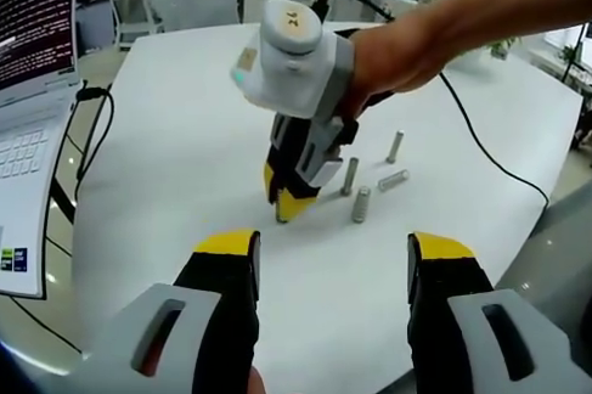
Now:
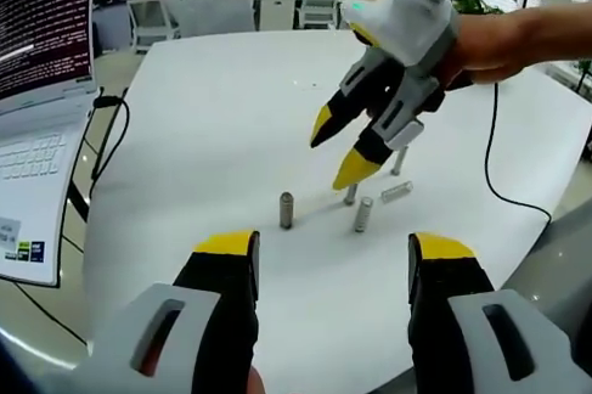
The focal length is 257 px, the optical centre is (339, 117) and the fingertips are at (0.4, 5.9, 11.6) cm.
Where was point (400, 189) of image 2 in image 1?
[397, 177]
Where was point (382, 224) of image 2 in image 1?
[380, 213]
